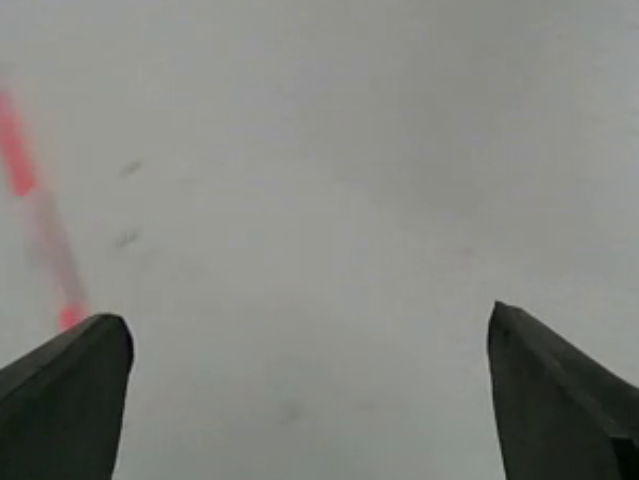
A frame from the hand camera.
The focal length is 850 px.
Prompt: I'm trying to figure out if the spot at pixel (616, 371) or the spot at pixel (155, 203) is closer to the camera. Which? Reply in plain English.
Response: Comparing the spot at pixel (616, 371) and the spot at pixel (155, 203), the smaller distance from the camera belongs to the spot at pixel (616, 371).

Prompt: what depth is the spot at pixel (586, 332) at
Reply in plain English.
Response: The distance between the lens and the spot at pixel (586, 332) is 27.2 centimeters.

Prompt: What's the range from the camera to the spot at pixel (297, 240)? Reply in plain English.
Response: The distance from the camera to the spot at pixel (297, 240) is 30.3 centimeters.

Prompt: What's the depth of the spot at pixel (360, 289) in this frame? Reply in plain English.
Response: The spot at pixel (360, 289) lies at roughly 29.5 centimeters from the camera.

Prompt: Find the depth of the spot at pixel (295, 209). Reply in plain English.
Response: Seen from the camera, the spot at pixel (295, 209) lies at a depth of 30.3 centimeters.

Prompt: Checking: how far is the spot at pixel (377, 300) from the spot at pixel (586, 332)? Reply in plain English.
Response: Going straight from the spot at pixel (377, 300) to the spot at pixel (586, 332) covers 7.0 centimeters.

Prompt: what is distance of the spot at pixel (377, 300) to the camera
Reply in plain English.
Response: The depth of the spot at pixel (377, 300) is 29.4 centimeters.

